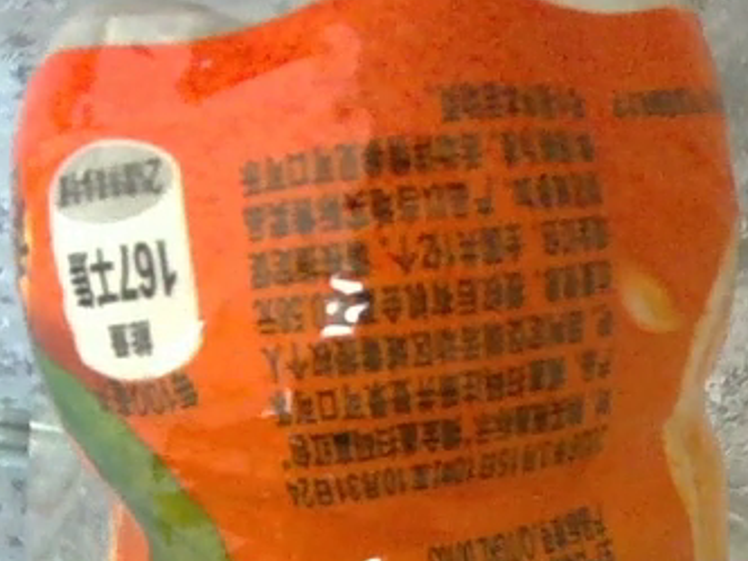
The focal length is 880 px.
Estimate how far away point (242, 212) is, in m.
0.050
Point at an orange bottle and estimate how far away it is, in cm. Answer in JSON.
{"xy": [379, 253], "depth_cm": 5.0}
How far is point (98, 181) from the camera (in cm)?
5.2
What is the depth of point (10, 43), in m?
0.474
